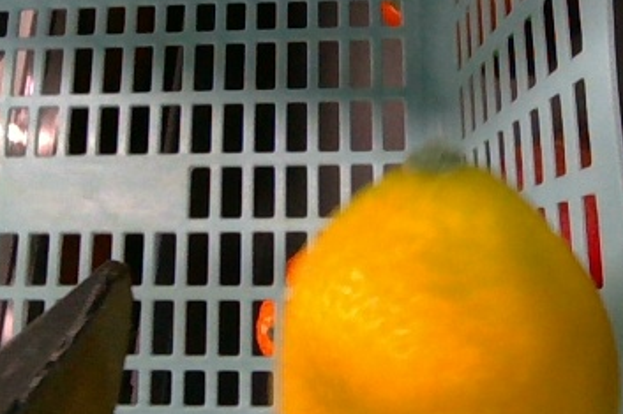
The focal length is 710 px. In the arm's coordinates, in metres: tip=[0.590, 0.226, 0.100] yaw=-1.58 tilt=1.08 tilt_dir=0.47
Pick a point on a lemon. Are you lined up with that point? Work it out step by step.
Lemon: at (449, 362)
Where the gripper would land if it went straight down: (394, 294)
Gap right in the picture ≈ 0.006 m
Gap up in the picture ≈ -0.009 m
Picture right, in the arm's axes = (cos(yaw), sin(yaw)) = (cos(-1.58), sin(-1.58)) = (-0.009, -1.000)
Picture up, in the arm's axes = (-sin(yaw), cos(yaw)) = (1.000, -0.009)
Move = gap right × picture right + gap up × picture up = 0.006 × (-0.009, -1.000) + (-0.009) × (1.000, -0.009) = (-0.009, -0.006) m
New position = tip + move = (0.590, 0.226) + (-0.009, -0.006) = (0.581, 0.220) m
Length of the move = √((-0.009)² + (-0.006)²) = 0.011 m
Lined up (within 0.02 m)? 0.011 < 0.02, so yes
